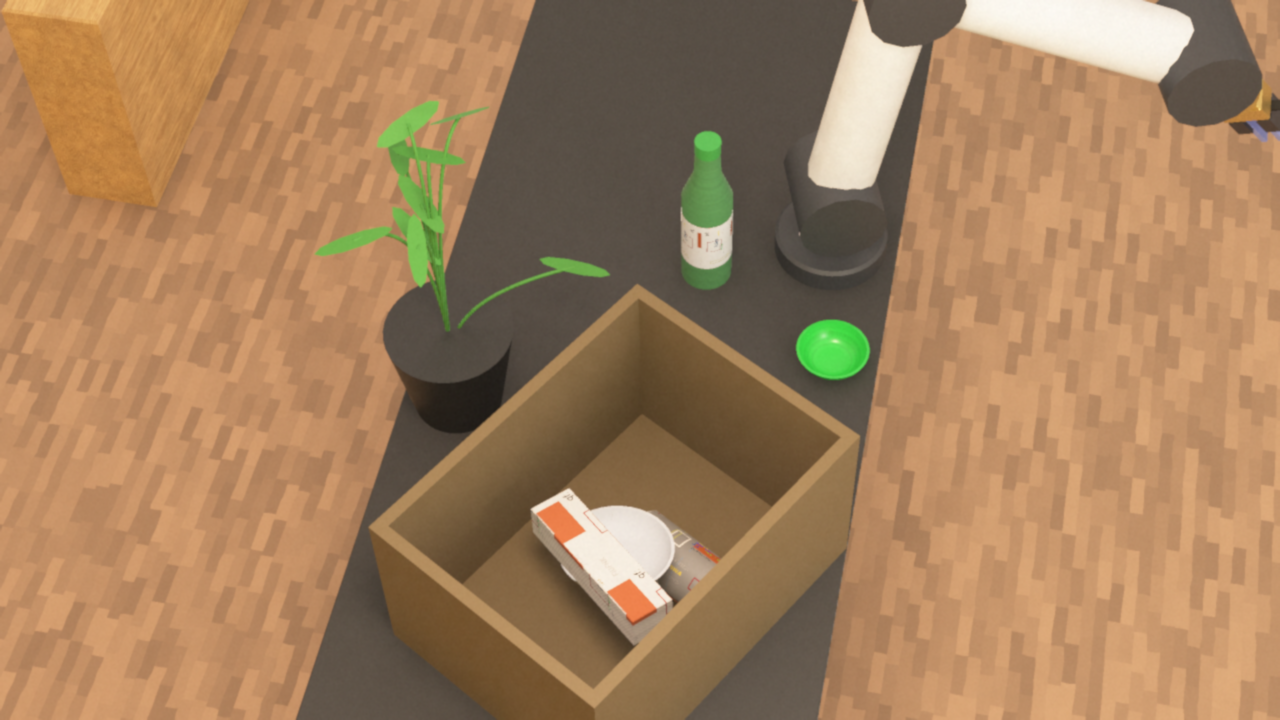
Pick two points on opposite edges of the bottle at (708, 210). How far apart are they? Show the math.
Actual size: about 5.9 cm
Edges: (681, 210), (732, 210)
Size in the image = 732 - 681 = 51 px
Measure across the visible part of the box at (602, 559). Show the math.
Actual size: about 5.7 cm
Edges: (578, 581), (620, 544)
Size in the image = sqrt((620 - 578)^2 + (581 - 544)^2) = 56 px
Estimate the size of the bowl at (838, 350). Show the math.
Actual size: about 8.2 cm
Edges: (797, 350), (868, 350)
Size in the image = 868 - 797 = 71 px
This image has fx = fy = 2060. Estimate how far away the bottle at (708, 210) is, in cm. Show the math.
Depth = focal length * actual size / size in the image = 2060 * 5.9 / 51 = 238.3 cm
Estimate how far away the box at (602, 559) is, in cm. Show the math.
Depth = focal length * actual size / size in the image = 2060 * 5.7 / 56 = 209.7 cm
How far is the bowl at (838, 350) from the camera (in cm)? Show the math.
Depth = focal length * actual size / size in the image = 2060 * 8.2 / 71 = 237.9 cm
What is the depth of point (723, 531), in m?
2.267
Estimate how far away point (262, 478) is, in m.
3.124
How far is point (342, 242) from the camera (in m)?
2.074
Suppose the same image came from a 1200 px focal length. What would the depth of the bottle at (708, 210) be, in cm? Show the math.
Depth = focal length * actual size / size in the image = 1200 * 5.9 / 51 = 138.8 cm
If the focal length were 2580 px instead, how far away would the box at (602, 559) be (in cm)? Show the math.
Depth = focal length * actual size / size in the image = 2580 * 5.7 / 56 = 262.6 cm
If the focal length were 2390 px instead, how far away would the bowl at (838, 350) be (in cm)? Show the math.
Depth = focal length * actual size / size in the image = 2390 * 8.2 / 71 = 276.0 cm
